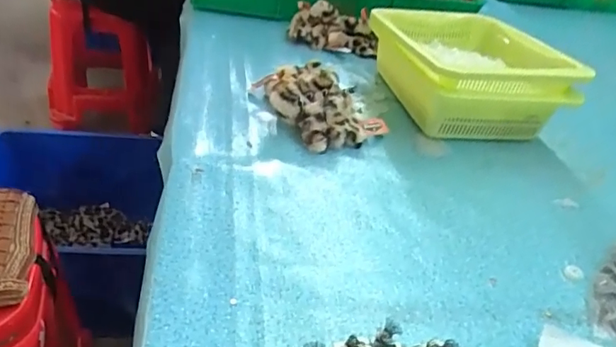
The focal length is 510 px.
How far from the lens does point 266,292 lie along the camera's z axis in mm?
419

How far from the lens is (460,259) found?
1.607ft

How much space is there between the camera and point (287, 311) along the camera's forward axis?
1.337 feet

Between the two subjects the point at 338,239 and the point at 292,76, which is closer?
the point at 338,239

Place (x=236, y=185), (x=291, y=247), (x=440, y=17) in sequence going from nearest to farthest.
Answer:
(x=291, y=247)
(x=236, y=185)
(x=440, y=17)

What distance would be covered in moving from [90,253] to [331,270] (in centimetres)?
74.9

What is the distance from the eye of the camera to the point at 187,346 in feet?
1.19

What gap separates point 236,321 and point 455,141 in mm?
391

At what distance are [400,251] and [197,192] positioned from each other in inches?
8.02

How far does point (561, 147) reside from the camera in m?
0.68

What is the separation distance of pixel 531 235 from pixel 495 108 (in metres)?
0.17

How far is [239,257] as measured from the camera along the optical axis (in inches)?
17.61

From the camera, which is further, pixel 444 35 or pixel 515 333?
pixel 444 35

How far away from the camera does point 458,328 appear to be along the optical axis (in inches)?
16.63

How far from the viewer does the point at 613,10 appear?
3.930 ft

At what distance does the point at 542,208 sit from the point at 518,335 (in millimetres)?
205

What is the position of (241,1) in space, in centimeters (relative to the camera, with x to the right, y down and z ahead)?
(-10.9, -28.2, 84.6)

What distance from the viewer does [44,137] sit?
1.36 meters

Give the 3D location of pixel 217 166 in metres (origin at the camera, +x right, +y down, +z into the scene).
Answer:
(-0.096, -0.008, 0.539)

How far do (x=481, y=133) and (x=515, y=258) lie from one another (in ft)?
0.67

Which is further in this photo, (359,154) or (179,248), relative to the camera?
(359,154)

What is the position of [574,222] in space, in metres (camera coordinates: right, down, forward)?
(0.280, 0.052, 0.565)

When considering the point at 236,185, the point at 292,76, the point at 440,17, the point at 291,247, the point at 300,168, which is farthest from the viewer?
the point at 440,17
